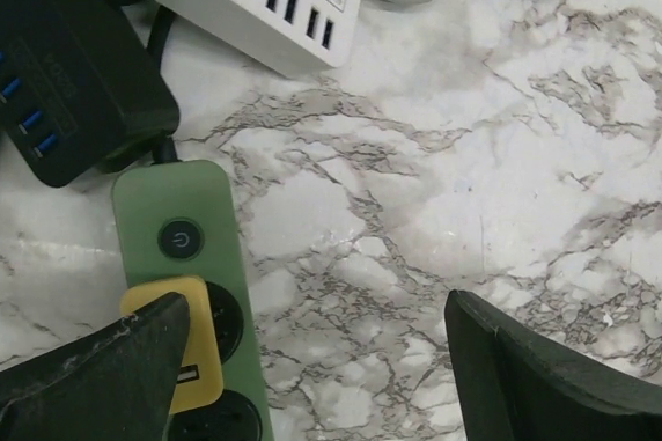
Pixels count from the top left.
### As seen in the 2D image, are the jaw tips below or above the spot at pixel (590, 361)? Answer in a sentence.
The jaw tips appear above the spot at pixel (590, 361) in the 2D image.

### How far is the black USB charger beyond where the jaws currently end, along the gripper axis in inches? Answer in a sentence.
Projected onto the approach axis, the distance from the fingertips to the black USB charger comes to 2.9 in.

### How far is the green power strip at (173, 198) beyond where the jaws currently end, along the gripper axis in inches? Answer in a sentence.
Projected onto the approach axis, the distance from the fingertips to the green power strip at (173, 198) comes to 2.3 in.

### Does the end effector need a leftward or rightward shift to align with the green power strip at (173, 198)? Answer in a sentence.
To reach the green power strip at (173, 198), the hand has to go left.

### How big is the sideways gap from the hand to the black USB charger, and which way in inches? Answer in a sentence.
Relative to the jaws, the side-to-side position of the black USB charger is 3.5 in left.

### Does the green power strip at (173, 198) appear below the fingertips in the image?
No.

